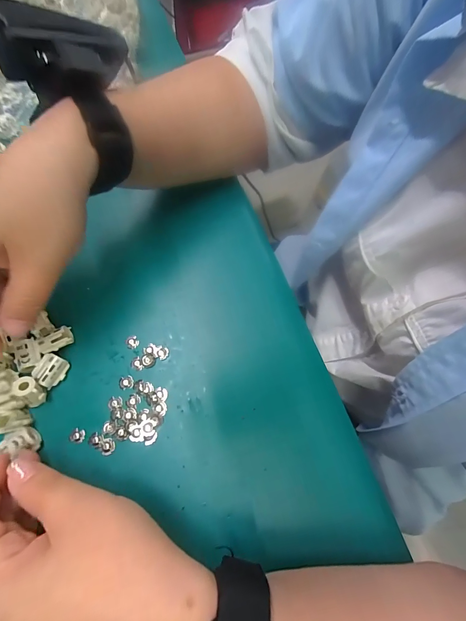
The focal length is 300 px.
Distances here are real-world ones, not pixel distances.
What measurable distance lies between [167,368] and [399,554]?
18.8 cm

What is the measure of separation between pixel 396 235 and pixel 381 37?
0.125 meters

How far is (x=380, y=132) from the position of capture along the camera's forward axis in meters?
0.196

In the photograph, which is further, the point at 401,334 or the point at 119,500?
the point at 401,334

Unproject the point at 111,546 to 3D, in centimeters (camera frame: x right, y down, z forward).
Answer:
(-5.5, 10.7, 13.6)

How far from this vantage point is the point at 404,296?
20.6cm

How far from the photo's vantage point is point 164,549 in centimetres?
14.1

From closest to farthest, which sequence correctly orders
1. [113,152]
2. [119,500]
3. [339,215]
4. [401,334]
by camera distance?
[119,500], [113,152], [401,334], [339,215]

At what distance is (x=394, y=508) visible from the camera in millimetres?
378

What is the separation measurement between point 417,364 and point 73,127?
255 millimetres

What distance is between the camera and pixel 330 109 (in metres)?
0.240

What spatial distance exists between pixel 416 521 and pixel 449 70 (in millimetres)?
473

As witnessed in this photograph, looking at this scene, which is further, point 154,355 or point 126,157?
point 154,355

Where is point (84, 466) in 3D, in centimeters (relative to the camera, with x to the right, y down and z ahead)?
(-9.9, 10.4, 19.9)

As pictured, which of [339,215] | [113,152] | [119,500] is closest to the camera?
[119,500]

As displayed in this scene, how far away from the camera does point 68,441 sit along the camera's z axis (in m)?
0.207

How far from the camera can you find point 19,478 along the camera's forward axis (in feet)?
0.528

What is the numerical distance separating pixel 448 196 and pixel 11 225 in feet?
0.786

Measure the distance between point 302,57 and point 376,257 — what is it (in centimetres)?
16.2

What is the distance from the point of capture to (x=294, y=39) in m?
0.227

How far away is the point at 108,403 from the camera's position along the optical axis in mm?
217

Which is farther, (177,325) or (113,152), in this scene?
(177,325)

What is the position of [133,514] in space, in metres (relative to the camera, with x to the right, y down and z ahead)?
(-0.051, 0.103, 0.152)
